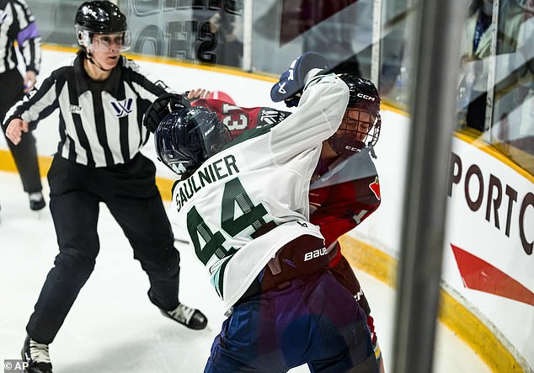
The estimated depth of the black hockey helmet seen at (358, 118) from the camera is 4.00 m.
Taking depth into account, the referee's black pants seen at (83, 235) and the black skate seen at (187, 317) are 0.63 m apart.
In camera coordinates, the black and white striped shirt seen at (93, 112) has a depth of 4.75 m.
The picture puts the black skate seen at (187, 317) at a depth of 4.66 m.
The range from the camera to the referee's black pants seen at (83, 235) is 4.87 m.
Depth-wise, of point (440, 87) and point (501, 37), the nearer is point (440, 87).
